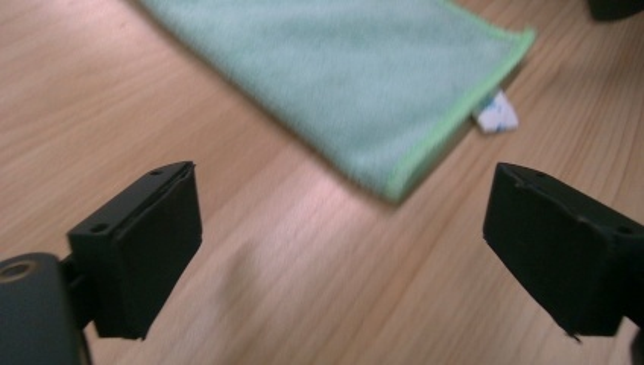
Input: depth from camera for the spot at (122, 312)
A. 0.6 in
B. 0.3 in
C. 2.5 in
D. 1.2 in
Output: C.
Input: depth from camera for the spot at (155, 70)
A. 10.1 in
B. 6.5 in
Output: B.
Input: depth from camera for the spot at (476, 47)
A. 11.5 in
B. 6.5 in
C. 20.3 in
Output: B.
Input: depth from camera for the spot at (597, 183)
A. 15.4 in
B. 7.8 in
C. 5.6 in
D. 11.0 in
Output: C.
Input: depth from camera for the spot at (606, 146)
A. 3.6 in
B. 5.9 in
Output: B.
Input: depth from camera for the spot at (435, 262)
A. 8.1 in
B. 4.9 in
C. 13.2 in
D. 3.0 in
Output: B.
